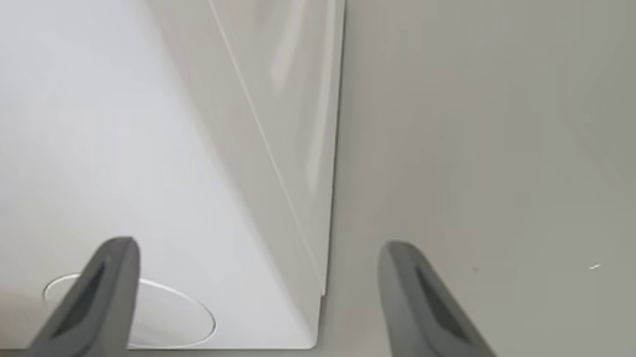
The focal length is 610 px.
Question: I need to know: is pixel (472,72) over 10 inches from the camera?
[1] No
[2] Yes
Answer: 2

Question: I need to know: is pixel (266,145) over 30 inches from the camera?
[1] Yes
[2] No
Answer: 2

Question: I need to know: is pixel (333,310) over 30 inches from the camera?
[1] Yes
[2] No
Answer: 2

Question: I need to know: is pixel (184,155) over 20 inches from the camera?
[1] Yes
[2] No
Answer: 2

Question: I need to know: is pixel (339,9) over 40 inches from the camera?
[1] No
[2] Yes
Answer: 1

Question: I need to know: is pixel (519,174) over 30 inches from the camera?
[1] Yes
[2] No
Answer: 2

